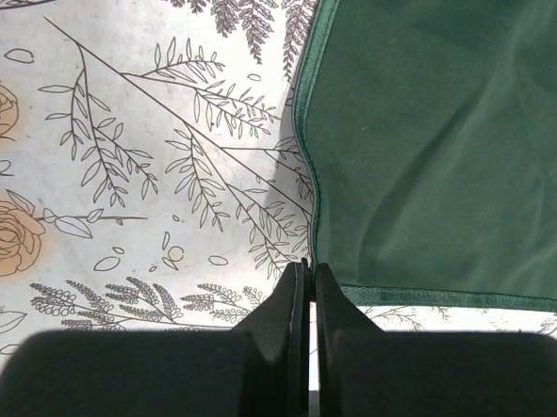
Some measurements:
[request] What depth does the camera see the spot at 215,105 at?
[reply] The depth is 148 mm.
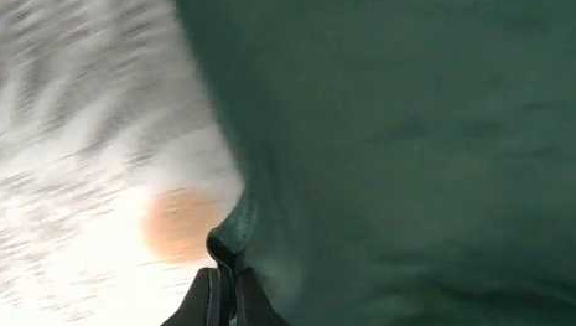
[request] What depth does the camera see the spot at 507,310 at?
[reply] The depth is 348 mm.
